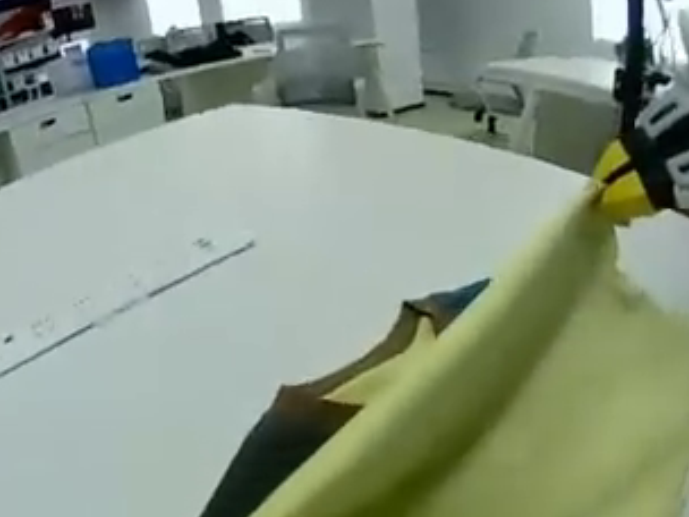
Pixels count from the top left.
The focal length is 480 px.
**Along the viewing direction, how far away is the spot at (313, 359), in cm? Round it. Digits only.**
29

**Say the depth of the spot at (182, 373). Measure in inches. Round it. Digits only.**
11

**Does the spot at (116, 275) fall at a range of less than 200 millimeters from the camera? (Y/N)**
N

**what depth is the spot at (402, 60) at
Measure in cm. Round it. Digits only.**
435

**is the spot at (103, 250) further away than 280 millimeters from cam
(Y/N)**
Y

